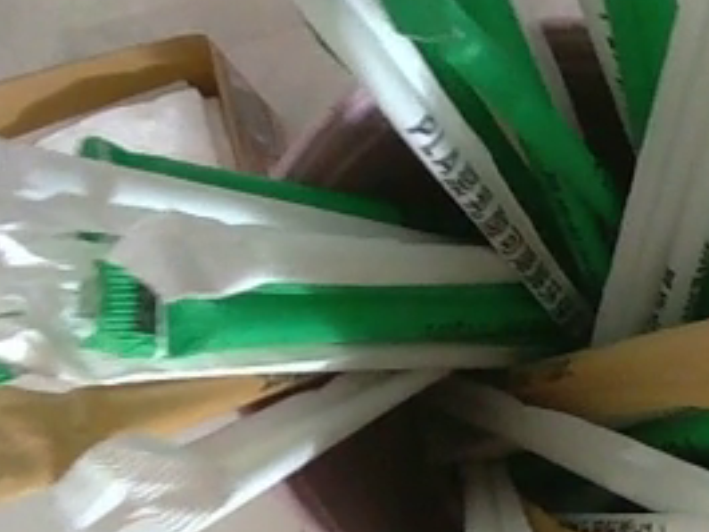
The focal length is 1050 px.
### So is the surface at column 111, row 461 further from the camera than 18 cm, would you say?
No.

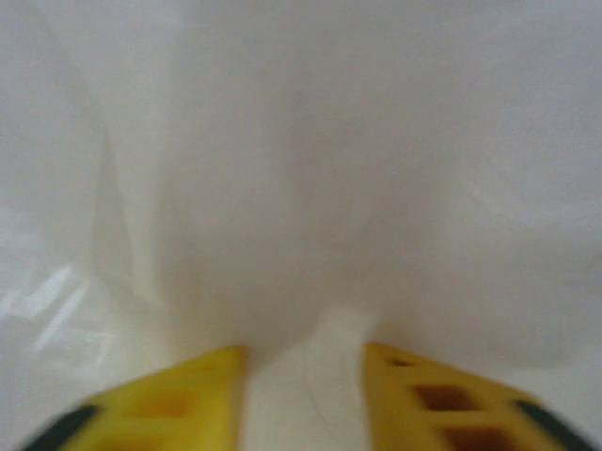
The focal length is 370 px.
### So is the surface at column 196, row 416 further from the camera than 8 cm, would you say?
No.

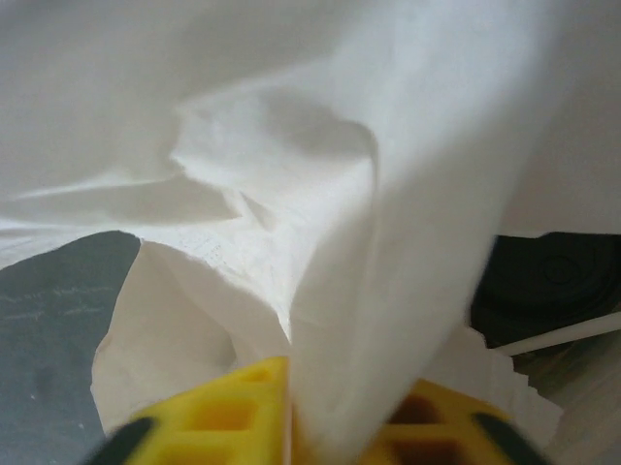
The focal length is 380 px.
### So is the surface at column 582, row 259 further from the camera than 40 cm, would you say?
No.

